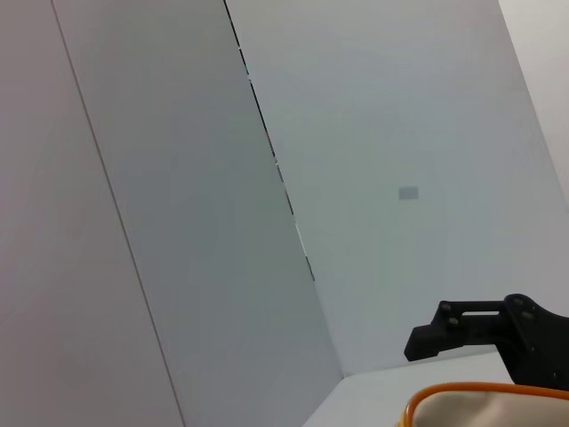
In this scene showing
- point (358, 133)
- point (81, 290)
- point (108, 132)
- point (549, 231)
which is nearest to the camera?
point (81, 290)

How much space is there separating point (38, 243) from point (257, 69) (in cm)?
56.8

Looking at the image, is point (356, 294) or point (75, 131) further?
point (356, 294)

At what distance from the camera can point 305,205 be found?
0.943 meters

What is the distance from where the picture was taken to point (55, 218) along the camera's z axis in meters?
0.521

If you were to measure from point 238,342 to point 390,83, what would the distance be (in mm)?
466

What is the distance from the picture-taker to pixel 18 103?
20.69 inches

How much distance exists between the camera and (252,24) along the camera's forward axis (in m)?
0.953

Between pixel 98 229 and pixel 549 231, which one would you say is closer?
pixel 98 229

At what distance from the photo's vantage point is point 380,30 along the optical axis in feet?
2.826

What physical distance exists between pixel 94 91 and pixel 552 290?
26.67 inches

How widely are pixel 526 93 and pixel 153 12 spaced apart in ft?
1.783

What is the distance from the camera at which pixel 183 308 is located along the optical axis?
636 millimetres

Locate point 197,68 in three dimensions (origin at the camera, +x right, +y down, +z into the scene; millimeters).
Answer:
(-123, -225, 829)

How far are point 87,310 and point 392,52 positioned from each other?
60.3 centimetres

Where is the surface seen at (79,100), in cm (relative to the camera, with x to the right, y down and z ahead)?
(-21.8, -12.7, 59.8)

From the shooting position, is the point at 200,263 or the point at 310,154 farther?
the point at 310,154

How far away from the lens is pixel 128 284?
574 mm

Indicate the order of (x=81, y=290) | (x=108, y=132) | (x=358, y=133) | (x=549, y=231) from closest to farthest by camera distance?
(x=81, y=290) → (x=108, y=132) → (x=549, y=231) → (x=358, y=133)

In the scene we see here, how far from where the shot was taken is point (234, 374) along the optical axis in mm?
678

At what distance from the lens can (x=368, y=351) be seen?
92.2 cm

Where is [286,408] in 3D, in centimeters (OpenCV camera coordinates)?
(1.1, 26.8, 75.6)

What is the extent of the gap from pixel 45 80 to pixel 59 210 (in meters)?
0.142
